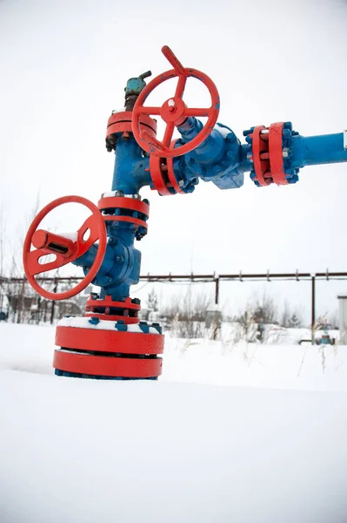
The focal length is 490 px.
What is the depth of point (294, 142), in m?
1.976
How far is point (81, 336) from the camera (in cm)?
190.6
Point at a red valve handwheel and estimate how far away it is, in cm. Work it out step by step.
Pixel: (174, 111)
Edges: (155, 155), (192, 69)
Size in pixels = √((192 − 155)² + (155 − 69)²) = 94 px
Physical size ≈ 34.4 cm
Distance = focal length × physical size / size in pixels = 490 × 34.4 / 94 = 179.3 cm
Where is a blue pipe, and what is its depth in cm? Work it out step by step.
Pixel: (130, 167)
Edges: (129, 138), (131, 193)
Size in pixels = √((131 − 129)² + (193 − 138)²) = 55 px
Physical size ≈ 25.2 cm
Distance = focal length × physical size / size in pixels = 490 × 25.2 / 55 = 224.5 cm
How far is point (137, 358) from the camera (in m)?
1.937
